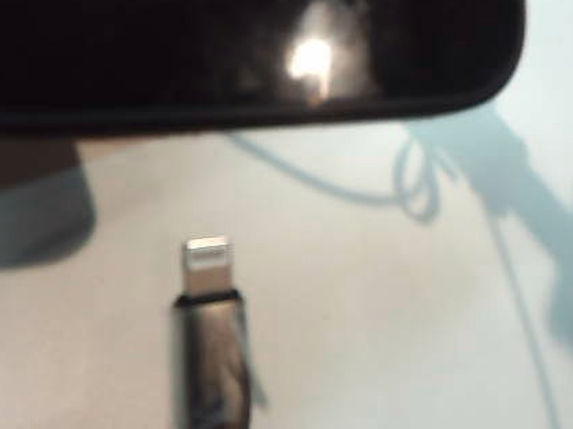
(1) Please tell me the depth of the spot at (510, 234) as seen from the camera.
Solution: It's roughly 27 cm from the lens.
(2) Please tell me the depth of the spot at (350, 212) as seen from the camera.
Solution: It's roughly 22 cm from the lens.
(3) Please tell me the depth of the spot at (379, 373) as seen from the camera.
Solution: It's roughly 20 cm from the lens.
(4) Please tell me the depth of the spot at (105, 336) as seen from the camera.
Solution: It's roughly 15 cm from the lens.
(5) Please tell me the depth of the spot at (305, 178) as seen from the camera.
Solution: It's roughly 21 cm from the lens.
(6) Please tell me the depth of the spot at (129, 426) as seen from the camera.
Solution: It's roughly 15 cm from the lens.
